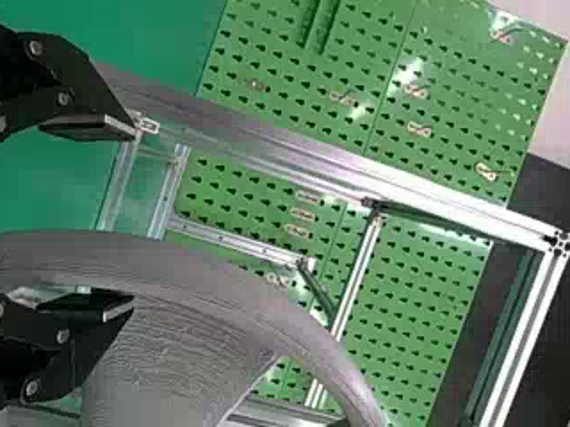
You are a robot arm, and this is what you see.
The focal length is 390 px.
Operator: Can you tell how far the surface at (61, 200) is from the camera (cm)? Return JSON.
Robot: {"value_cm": 47.9}
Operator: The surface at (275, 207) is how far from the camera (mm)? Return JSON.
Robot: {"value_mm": 1097}
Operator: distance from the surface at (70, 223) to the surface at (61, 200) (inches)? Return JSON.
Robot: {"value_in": 2.3}
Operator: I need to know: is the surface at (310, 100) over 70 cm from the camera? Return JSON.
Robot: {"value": true}
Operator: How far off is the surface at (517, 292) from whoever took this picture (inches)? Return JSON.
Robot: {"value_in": 12.0}
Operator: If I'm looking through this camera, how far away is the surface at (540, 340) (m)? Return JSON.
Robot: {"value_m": 1.323}
